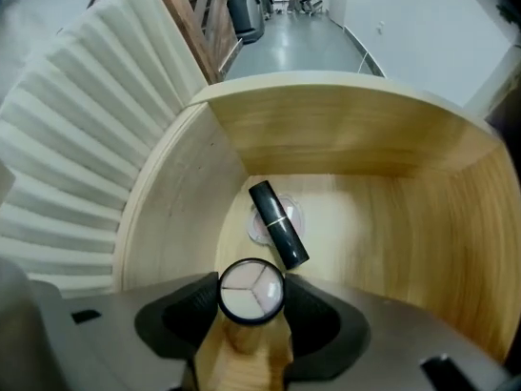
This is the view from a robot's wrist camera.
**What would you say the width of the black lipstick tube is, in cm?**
Edge to edge, the black lipstick tube spans 2.0 cm.

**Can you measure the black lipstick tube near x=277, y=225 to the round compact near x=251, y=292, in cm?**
The real-world distance between the black lipstick tube and the round compact is approximately 5.6 cm.

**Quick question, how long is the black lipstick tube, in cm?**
At full length, the black lipstick tube measures close to 8.0 cm.

